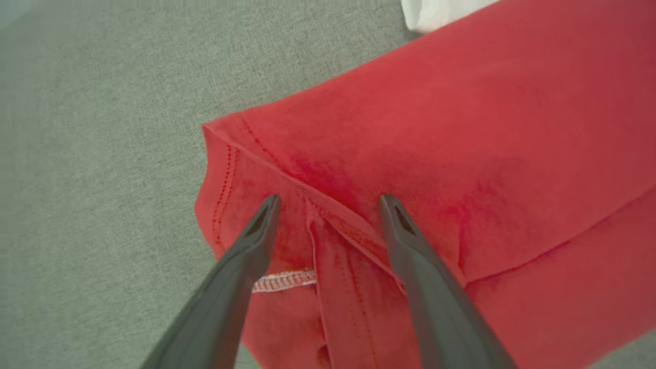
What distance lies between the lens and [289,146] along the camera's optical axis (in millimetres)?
121

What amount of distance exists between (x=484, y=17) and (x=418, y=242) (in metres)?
0.11

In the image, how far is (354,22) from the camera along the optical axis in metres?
0.13

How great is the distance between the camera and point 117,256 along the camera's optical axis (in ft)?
0.47

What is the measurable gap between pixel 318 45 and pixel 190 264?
0.14m

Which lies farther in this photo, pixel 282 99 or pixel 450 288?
pixel 282 99

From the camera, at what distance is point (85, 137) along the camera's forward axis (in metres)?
0.15

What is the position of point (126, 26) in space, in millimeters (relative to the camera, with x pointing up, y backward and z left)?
(114, -157, 136)

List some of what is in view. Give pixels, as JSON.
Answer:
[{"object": "red garment", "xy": [461, 127]}]

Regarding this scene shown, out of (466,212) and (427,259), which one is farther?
(466,212)

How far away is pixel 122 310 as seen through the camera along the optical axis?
142 millimetres

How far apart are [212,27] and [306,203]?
4.93 inches

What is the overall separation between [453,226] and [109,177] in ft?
0.64

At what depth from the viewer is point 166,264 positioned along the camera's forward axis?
0.14 m

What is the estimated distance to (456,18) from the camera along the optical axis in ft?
0.39

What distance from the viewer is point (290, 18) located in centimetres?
13.8

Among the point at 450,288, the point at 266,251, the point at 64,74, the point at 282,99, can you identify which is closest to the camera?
the point at 450,288

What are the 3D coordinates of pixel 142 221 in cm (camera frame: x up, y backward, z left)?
(-1.5, -14.1, 10.9)
